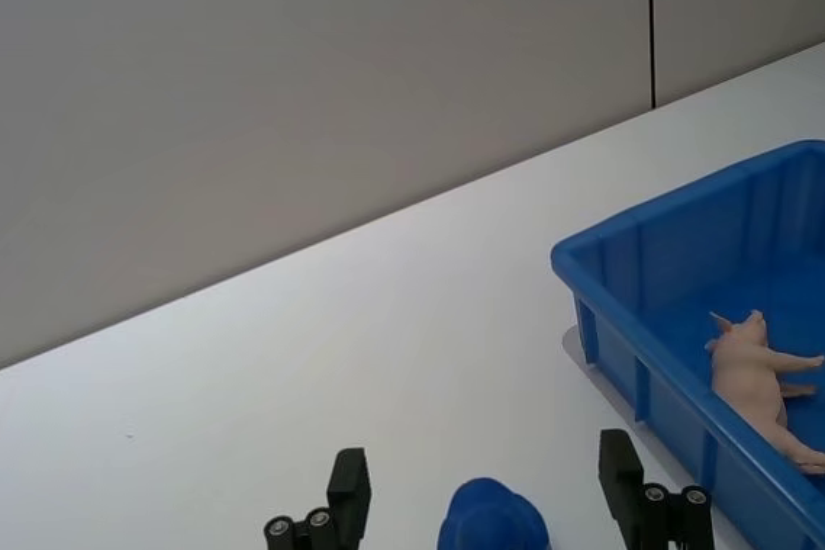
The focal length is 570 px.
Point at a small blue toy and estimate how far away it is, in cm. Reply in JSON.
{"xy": [493, 531], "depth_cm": 20.5}
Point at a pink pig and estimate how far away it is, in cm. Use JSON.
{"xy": [744, 362], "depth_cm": 26.1}
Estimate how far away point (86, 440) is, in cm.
34.1
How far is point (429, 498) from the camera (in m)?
0.274
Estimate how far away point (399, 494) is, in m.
0.279
